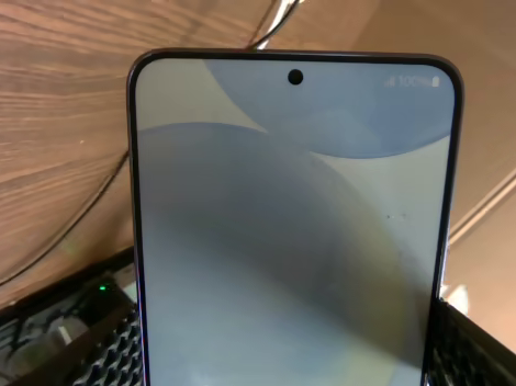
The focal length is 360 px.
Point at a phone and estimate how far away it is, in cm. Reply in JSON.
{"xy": [294, 144], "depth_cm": 8.0}
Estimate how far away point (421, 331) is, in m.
0.088
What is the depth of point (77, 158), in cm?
33.1
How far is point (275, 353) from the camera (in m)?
0.089
